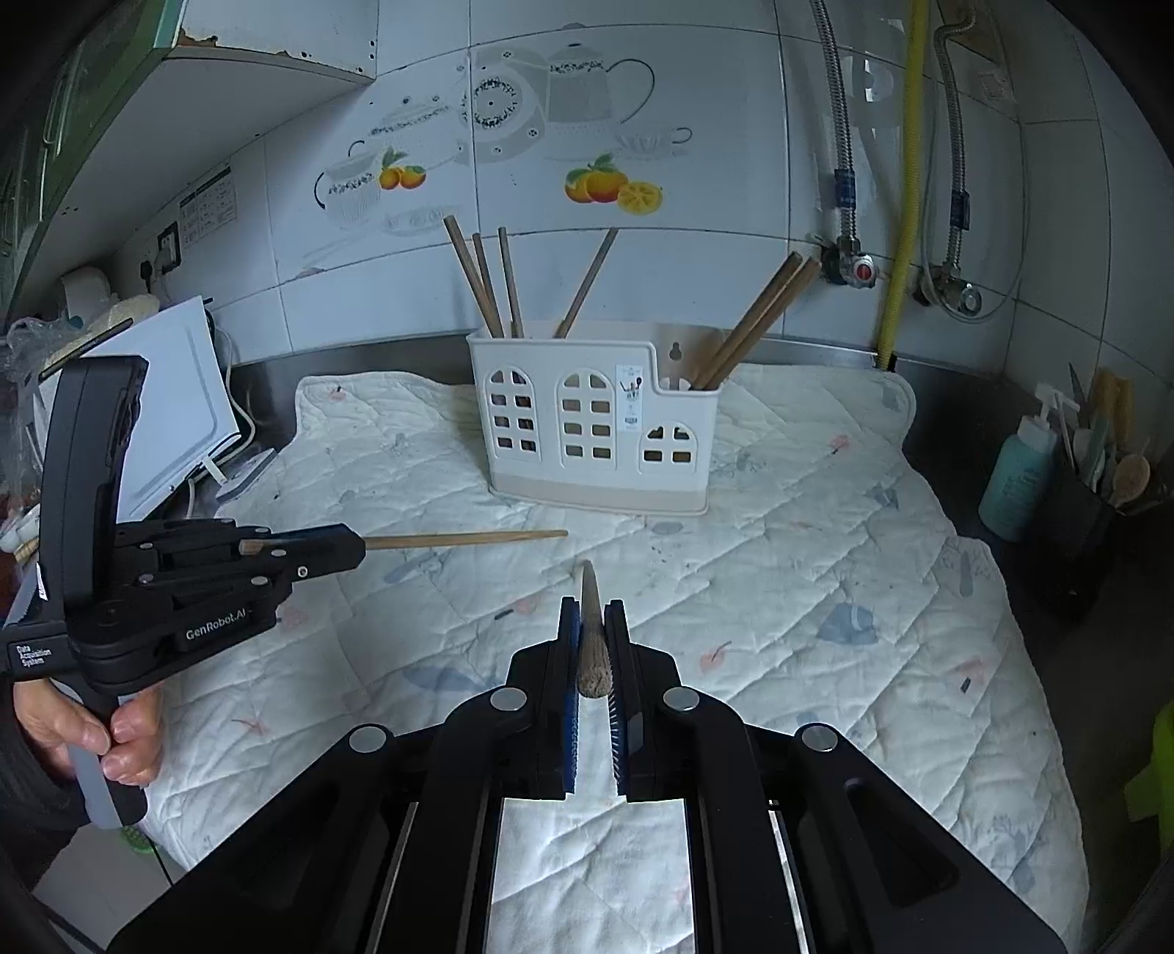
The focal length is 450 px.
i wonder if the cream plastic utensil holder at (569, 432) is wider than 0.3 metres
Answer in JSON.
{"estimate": false}
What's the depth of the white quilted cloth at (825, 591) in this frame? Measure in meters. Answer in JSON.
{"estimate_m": 0.281}
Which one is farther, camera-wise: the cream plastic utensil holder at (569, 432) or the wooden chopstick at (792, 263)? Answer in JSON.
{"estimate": "cream plastic utensil holder"}
